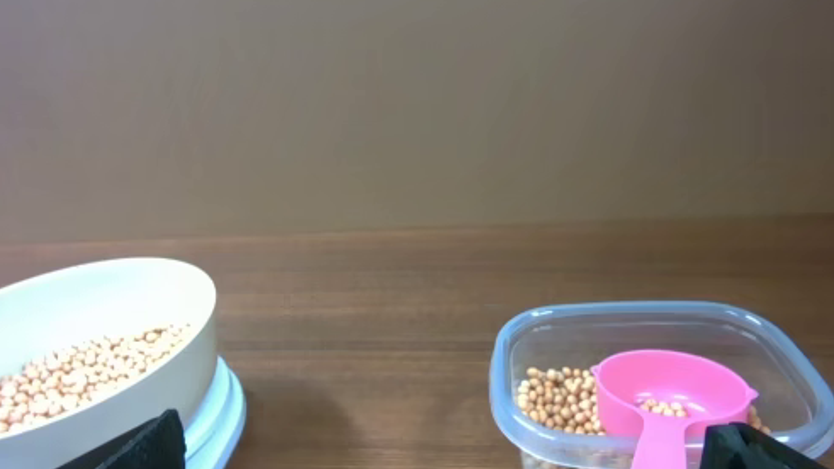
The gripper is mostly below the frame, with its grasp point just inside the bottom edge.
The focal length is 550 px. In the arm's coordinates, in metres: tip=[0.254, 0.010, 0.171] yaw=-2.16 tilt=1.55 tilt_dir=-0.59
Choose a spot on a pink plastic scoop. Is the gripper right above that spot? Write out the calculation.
Pink plastic scoop: at (644, 376)
Spot straight below the gripper: below the image
Error right in the image ≈ 0.099 m
Error up in the image ≈ 0.177 m
Image right, in the arm's axes = (cos(yaw), sin(yaw)) = (cos(-2.16), sin(-2.16)) = (-0.556, -0.831)
Image up, in the arm's axes = (-sin(yaw), cos(yaw)) = (0.831, -0.556)
Move = error right × image right + error up × image up = 0.099 × (-0.556, -0.831) + 0.177 × (0.831, -0.556) = (0.092, -0.181) m
New position = tip + move = (0.254, 0.010) + (0.092, -0.181) = (0.346, -0.171) m
Distance to move = √(0.092² + (-0.181)²) = 0.203 m
Lined up (within 0.02 m)? 0.203 ≥ 0.02, so no
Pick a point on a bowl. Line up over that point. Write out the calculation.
Bowl: at (119, 296)
Spot straight below the gripper: below the image
Error right in the image ≈ -0.233 m
Error up in the image ≈ 0.246 m
Image right, in the arm's axes = (cos(yaw), sin(yaw)) = (cos(-2.16), sin(-2.16)) = (-0.556, -0.831)
Image up, in the arm's axes = (-sin(yaw), cos(yaw)) = (0.831, -0.556)
Move = error right × image right + error up × image up = -0.233 × (-0.556, -0.831) + 0.246 × (0.831, -0.556) = (0.334, 0.057) m
New position = tip + move = (0.254, 0.010) + (0.334, 0.057) = (0.588, 0.067) m
Distance to move = √(0.334² + 0.057²) = 0.339 m
Lined up to begin with (within 0.02 m)? 0.339 ≥ 0.02, so no
